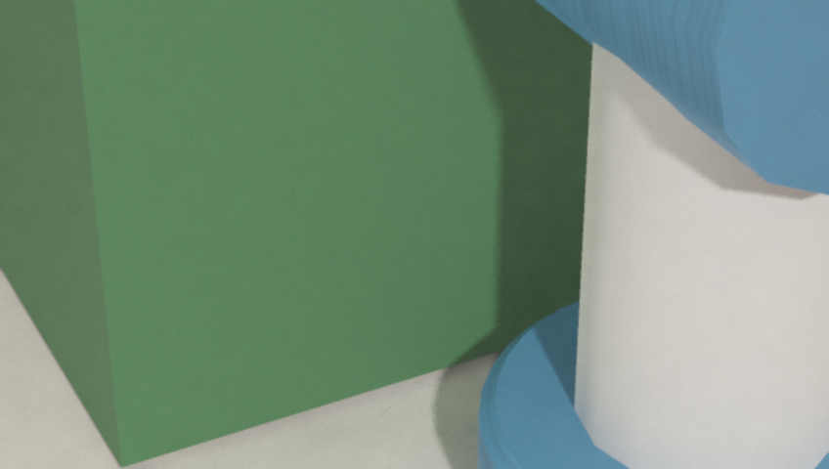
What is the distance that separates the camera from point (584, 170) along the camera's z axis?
58.6 cm

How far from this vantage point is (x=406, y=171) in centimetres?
55.7

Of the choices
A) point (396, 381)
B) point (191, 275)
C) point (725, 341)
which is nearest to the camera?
point (725, 341)

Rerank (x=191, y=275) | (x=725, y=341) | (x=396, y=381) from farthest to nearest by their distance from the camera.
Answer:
1. (x=396, y=381)
2. (x=191, y=275)
3. (x=725, y=341)

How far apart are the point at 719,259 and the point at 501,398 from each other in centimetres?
8.8

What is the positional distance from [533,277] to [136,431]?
0.392 feet

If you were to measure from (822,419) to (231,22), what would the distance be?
0.555 feet

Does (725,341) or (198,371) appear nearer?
(725,341)

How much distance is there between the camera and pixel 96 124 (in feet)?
1.662

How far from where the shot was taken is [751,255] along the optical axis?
0.470 m

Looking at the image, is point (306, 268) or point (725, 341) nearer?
point (725, 341)

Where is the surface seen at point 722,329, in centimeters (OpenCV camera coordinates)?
(6.9, 2.1, 48.1)

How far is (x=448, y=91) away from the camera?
55.0cm

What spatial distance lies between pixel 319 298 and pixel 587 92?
90 millimetres

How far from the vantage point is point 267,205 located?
0.542 m

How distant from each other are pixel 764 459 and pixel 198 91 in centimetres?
16.1

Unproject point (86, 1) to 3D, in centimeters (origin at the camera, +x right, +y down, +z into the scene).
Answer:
(-7.5, -5.3, 48.9)

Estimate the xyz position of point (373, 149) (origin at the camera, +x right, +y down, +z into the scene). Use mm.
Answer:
(-10, -22, 549)

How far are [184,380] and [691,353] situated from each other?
143 mm

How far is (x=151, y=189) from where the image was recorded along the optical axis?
0.523 metres

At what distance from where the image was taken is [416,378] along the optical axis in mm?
601

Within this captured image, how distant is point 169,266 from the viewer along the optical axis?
53.8 centimetres
